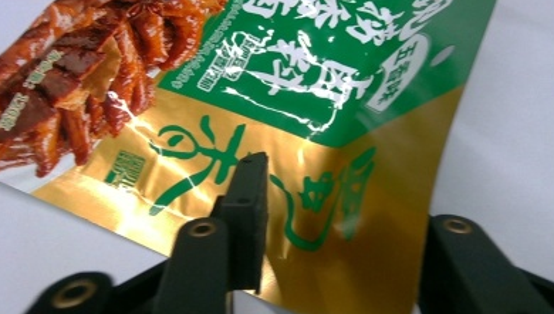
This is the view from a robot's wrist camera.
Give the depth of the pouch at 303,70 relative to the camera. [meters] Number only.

0.133

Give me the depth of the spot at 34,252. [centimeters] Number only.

11.5

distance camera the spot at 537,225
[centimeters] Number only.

10.2

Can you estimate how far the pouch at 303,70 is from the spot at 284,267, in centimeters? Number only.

8.1

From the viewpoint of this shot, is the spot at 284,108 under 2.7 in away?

nope

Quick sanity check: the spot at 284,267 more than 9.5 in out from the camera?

nope

